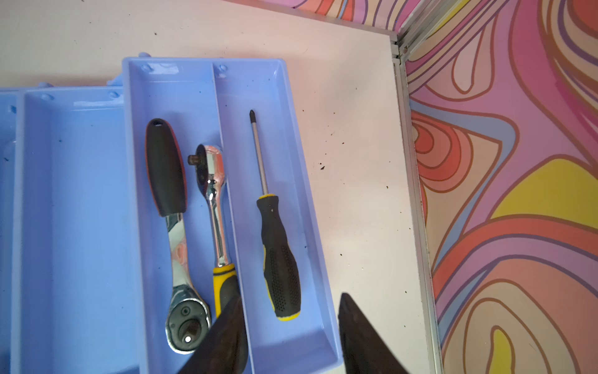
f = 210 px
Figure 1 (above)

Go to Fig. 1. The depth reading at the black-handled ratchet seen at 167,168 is 146 mm.
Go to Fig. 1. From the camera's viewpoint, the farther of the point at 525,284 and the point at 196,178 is the point at 525,284.
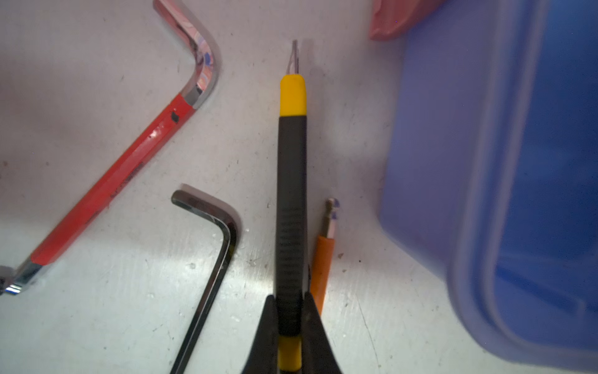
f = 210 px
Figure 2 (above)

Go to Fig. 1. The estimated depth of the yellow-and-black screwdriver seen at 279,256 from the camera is 148 mm.
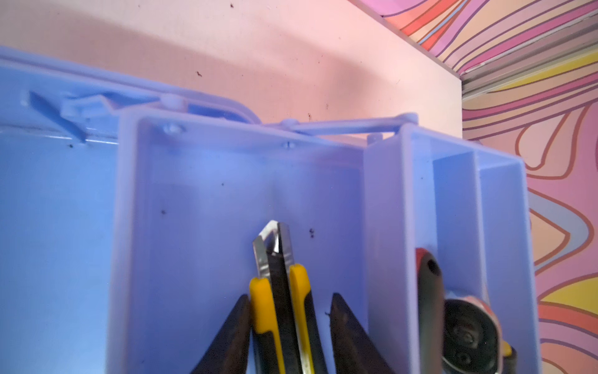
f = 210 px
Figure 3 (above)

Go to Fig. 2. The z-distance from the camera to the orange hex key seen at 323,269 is 124 mm.
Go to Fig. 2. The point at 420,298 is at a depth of 131 mm.
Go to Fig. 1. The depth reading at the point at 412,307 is 299 mm.
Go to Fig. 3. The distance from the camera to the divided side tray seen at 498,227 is 133 mm.
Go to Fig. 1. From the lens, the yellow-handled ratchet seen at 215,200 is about 150 mm away.
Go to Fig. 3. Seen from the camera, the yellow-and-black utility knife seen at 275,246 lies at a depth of 101 mm.
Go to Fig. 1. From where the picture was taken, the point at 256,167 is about 175 mm away.
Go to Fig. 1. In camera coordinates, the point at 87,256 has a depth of 167 mm.
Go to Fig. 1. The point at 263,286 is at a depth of 156 mm.
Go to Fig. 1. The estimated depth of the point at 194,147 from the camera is 169 mm.
